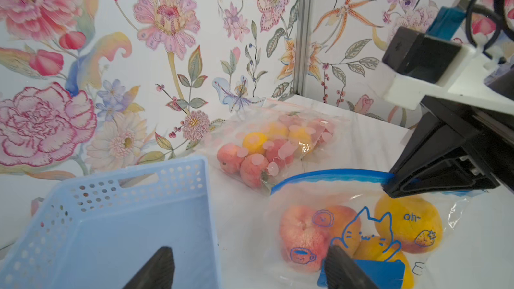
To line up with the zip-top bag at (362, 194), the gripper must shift right.
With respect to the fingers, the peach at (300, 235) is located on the right.
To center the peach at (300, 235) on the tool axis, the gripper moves 5.2 centimetres to the right and 9.7 centimetres down.
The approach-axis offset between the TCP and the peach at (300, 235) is 9.3 centimetres.
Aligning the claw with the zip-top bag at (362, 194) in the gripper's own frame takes 10.7 centimetres to the right and 5.4 centimetres down.
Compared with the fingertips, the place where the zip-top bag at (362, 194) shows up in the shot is higher.
